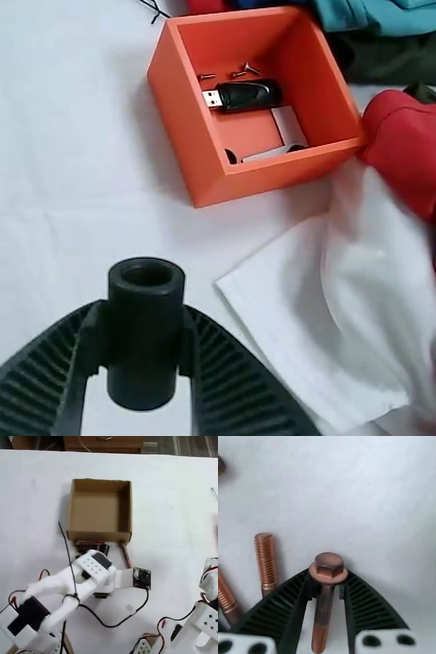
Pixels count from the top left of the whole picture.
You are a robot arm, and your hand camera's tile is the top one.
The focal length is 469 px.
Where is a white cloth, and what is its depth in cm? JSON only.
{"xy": [327, 313], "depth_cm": 29.1}
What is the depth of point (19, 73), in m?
0.293
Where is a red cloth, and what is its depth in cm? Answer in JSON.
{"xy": [431, 166], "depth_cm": 24.5}
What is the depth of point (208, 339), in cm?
11.9
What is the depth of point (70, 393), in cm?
10.0
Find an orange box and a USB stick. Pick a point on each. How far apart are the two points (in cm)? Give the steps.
Orange box: at (252, 172), depth ≈ 25.8 cm
USB stick: at (244, 96), depth ≈ 30.9 cm
Offset across the image ≈ 5.9 cm
Depth offset = 30.9 - 25.8 = 5.1 cm
Total distance = sqrt(offset across the image^2 + depth offset^2) = sqrt(5.9^2 + 5.1^2) = 7.8 cm
